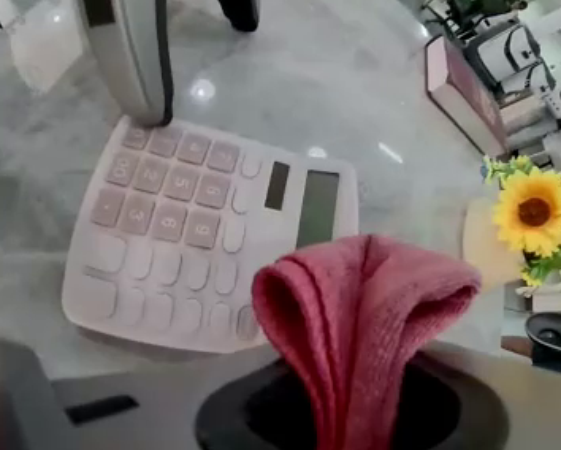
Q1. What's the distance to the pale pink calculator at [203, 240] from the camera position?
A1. 13.2 cm

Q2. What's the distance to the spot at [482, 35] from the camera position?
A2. 207.3 cm

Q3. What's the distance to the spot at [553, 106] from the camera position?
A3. 128.2 cm

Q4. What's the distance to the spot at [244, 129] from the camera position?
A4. 17.7 cm

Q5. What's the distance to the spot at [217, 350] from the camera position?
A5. 12.2 cm

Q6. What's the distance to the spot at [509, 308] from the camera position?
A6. 160.4 cm

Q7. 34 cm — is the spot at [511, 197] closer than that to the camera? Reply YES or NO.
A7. YES

